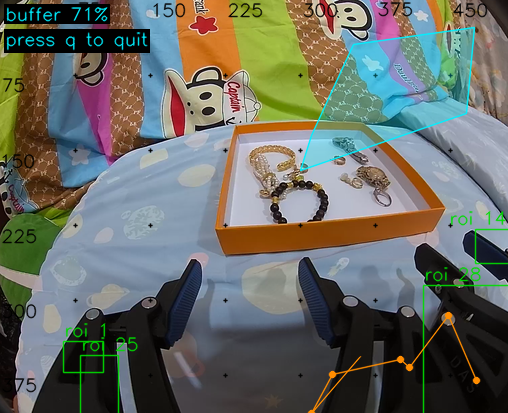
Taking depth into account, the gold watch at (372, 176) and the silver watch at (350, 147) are 7.6 centimetres apart.
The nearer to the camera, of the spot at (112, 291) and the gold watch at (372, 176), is the spot at (112, 291).
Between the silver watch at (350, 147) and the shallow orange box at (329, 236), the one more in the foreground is the shallow orange box.
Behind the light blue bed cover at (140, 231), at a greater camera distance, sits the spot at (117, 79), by 19.4 centimetres.
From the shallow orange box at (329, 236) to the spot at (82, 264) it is 24.5 centimetres.
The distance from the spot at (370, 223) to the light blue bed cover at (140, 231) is 21.1 centimetres.
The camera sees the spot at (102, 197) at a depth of 24.3 centimetres.
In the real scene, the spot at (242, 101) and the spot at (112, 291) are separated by 41.3 centimetres, point to point.
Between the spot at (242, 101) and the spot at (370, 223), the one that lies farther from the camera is the spot at (242, 101).
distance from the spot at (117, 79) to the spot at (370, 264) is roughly 64.3 centimetres
